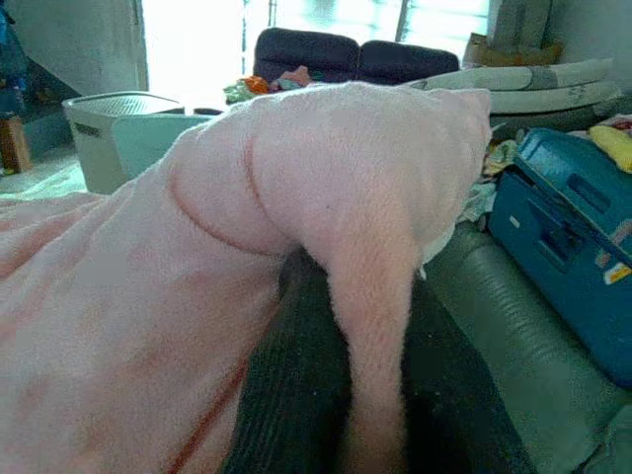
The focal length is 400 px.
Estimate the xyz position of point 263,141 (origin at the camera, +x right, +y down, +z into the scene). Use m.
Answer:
(-0.012, -0.021, 0.090)

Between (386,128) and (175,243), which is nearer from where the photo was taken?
(386,128)

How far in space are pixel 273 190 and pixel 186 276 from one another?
3.2cm

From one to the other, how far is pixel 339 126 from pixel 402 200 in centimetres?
2.0

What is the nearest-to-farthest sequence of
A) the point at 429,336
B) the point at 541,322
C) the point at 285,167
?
1. the point at 429,336
2. the point at 285,167
3. the point at 541,322

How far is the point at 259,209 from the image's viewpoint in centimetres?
9.1

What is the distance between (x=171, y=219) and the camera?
10.3 cm

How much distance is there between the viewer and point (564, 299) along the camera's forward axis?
78.0cm

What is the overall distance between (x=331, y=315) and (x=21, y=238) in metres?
0.128

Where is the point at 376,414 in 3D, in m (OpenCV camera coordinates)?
(0.009, 0.027, 0.060)

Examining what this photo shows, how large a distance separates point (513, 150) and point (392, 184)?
52.84 inches

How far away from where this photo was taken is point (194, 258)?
0.099m

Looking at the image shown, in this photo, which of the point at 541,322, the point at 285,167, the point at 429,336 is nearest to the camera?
the point at 429,336

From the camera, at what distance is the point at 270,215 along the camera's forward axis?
0.294ft

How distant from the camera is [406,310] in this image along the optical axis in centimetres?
6.3

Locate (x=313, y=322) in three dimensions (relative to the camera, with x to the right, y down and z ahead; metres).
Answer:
(-0.001, 0.014, 0.062)

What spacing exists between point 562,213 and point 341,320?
900mm

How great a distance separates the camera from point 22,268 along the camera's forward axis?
125 mm

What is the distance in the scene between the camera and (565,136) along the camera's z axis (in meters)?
0.903

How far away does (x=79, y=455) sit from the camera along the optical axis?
8.3 centimetres

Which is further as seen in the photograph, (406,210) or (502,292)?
(502,292)
